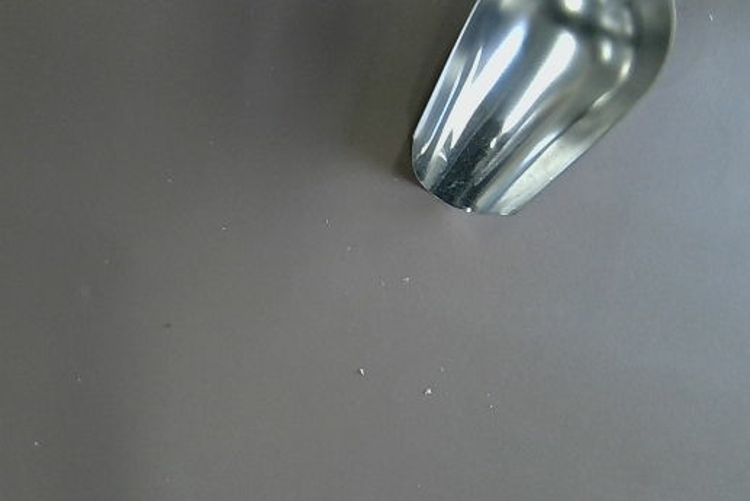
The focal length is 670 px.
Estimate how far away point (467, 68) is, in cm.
33.1
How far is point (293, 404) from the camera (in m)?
0.360
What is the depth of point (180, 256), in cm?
34.5
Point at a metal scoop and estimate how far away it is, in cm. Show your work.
Pixel: (563, 42)
Endpoints: (476, 6), (641, 94)
Size in the image = √((641 − 476)² + (94 − 6)²) = 187 px
True size ≈ 9.4 cm
Distance = focal length × true size ÷ size in the image = 670 × 9.4 ÷ 187 = 33.7 cm
